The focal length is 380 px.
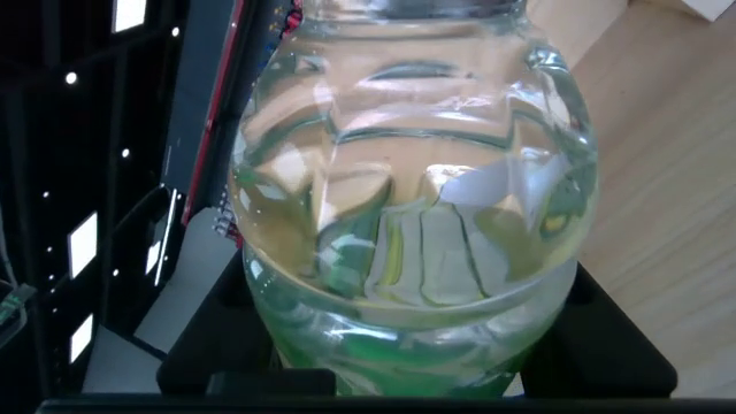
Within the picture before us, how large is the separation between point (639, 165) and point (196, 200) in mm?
2121

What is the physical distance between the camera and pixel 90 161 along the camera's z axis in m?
2.865

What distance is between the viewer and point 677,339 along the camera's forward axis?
0.192m

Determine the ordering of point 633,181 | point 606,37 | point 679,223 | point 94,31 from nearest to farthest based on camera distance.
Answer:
point 679,223, point 633,181, point 606,37, point 94,31

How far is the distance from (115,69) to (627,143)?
3.354 metres

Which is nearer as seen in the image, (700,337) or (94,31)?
(700,337)

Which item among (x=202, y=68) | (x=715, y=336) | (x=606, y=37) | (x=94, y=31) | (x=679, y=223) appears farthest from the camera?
(x=94, y=31)

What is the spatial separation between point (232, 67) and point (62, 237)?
2208 millimetres

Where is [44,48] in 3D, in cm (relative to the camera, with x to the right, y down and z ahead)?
(-194.1, -97.4, 229.0)

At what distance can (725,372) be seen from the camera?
0.555ft

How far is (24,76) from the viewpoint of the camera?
2264 millimetres

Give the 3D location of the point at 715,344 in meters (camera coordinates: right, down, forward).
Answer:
(0.166, 0.064, 0.176)

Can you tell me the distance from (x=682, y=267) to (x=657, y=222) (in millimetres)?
35

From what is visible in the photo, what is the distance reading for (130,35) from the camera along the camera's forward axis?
2.798 meters

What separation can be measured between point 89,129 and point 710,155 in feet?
11.162

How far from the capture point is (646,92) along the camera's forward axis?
0.281 metres

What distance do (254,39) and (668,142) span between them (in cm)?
177.4

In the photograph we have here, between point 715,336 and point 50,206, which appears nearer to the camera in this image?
point 715,336

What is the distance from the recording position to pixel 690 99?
244mm

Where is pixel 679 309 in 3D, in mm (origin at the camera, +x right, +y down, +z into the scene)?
(167, 53, 197)

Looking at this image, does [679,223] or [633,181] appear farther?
[633,181]

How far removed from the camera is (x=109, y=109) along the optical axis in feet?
9.373

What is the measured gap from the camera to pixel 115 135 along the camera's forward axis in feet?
9.906
